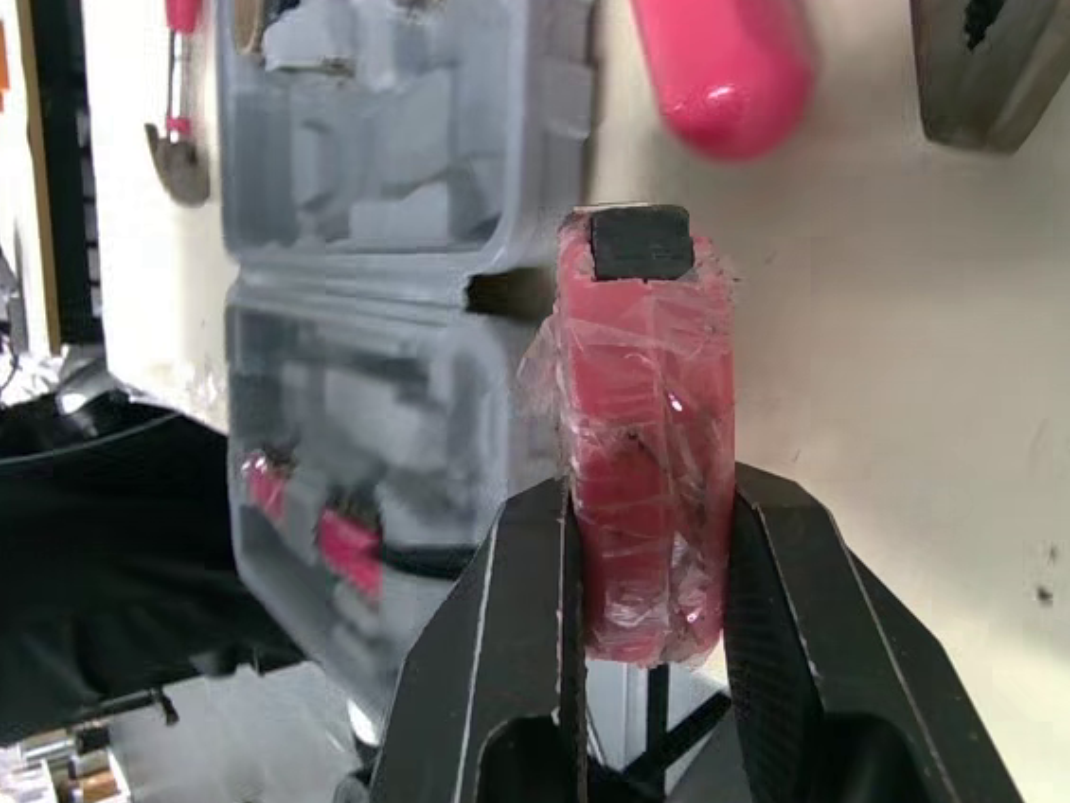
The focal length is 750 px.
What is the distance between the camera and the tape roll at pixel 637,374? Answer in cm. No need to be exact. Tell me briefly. The camera is separated from the tape roll at pixel 637,374 by 8 centimetres.
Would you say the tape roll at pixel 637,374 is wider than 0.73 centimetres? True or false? True
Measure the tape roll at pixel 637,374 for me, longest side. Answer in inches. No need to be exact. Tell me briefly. The maximum extent of the tape roll at pixel 637,374 is roughly 2 inches.
